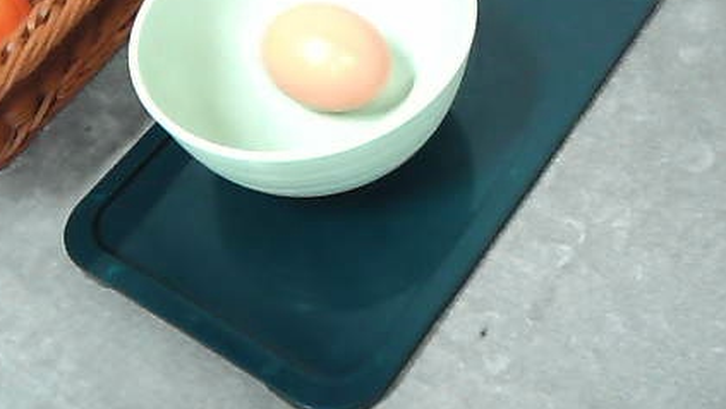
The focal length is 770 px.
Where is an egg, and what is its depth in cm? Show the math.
Pixel: (326, 55)
Edge pixels: (267, 27), (386, 87)
Size in pixels = √((386 − 267)² + (87 − 27)²) = 133 px
Physical size ≈ 5.7 cm
Depth = focal length × physical size / size in pixels = 770 × 5.7 / 133 = 33.0 cm
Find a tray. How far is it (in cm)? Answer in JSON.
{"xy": [318, 293], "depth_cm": 31.0}
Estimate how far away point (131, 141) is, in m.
0.364
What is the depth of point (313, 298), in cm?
30.9
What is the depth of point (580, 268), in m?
0.305
